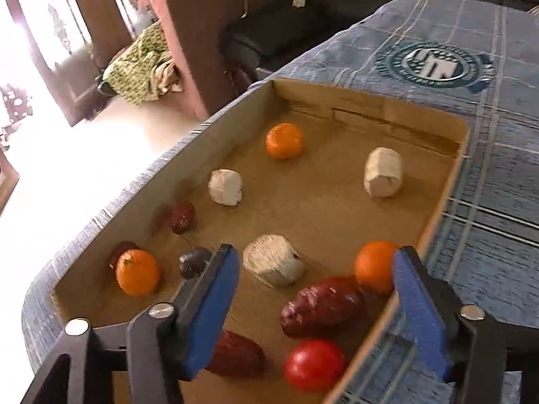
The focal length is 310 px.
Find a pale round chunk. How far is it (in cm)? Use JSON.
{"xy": [225, 182], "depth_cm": 22.7}
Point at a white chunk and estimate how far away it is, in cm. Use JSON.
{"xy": [384, 164], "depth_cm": 21.5}
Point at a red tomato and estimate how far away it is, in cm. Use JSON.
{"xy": [315, 366], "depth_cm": 12.7}
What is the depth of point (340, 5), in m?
1.36
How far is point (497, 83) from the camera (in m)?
0.31
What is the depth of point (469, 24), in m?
0.43
